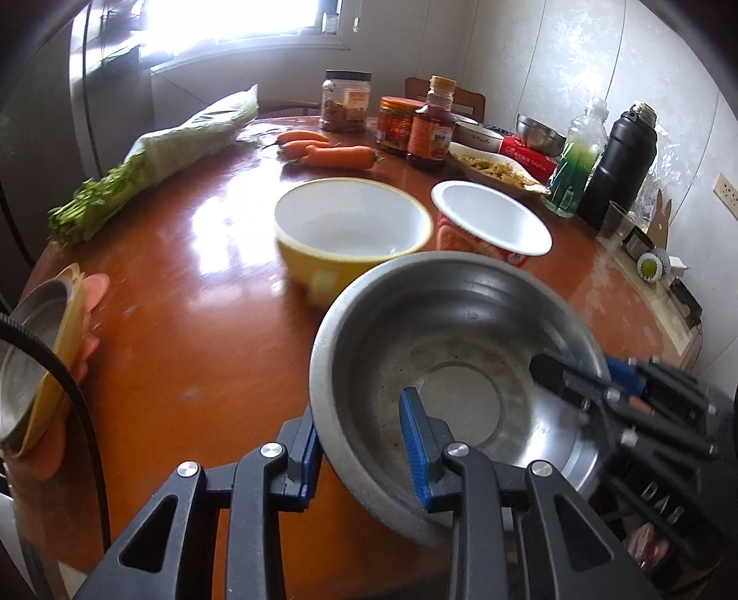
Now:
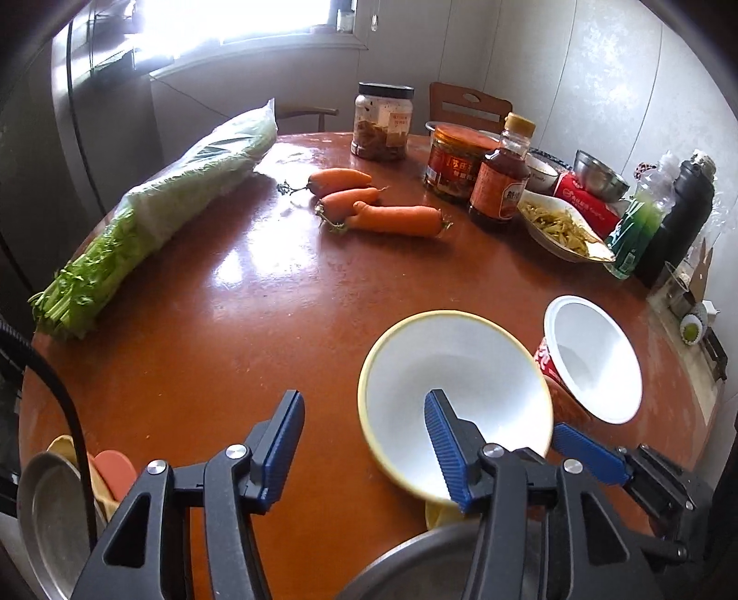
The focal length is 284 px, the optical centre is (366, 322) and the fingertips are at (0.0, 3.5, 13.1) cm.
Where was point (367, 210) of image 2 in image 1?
[315, 150]
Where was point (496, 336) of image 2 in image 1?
[391, 196]
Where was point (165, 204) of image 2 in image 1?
[167, 149]
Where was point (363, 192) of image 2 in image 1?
[316, 142]
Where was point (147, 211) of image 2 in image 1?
[154, 151]
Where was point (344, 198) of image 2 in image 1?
[300, 144]
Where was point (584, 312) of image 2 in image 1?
[487, 196]
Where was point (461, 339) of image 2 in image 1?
[363, 201]
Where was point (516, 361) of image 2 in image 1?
[408, 212]
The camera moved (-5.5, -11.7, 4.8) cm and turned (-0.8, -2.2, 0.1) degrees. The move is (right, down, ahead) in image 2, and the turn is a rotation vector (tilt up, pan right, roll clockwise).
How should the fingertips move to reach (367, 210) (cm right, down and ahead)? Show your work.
Same point in image 1: (315, 150)
Lens distortion: too large to triangulate
Depth by eye: about 27.2 cm
Right of the camera: about 0.1 cm
Down from the camera: about -11.3 cm
Offset = (right, down, depth) - fingertips = (0.1, -11.3, 27.2) - (0.0, 3.5, 13.1) = (0.1, -14.8, 14.1) cm
Would closing now pinch that exact spot? no
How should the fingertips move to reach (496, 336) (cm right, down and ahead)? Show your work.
Same point in image 1: (391, 196)
Lens distortion: too large to triangulate
Depth by eye: about 16.6 cm
Right of the camera: about 8.3 cm
Down from the camera: about 0.9 cm
Offset = (right, down, depth) - fingertips = (8.3, 0.9, 16.6) - (0.0, 3.5, 13.1) = (8.3, -2.6, 3.5) cm
Would closing now pinch that exact spot? no
